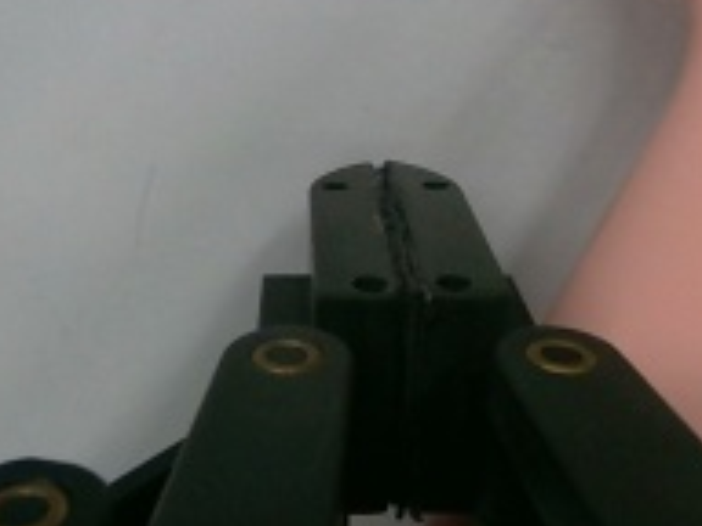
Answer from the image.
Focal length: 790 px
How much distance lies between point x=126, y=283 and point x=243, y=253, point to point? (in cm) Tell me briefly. Looks like 2 cm.
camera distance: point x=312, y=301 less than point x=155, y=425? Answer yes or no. Yes.
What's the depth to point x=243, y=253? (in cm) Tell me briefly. 11 cm from the camera.
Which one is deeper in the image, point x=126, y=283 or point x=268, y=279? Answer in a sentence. It's point x=126, y=283.
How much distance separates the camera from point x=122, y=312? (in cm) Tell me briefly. 12 cm, roughly.
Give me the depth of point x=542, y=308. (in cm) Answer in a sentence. The camera is 10 cm from point x=542, y=308.
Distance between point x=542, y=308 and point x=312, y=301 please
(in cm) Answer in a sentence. It comes to 3 cm.
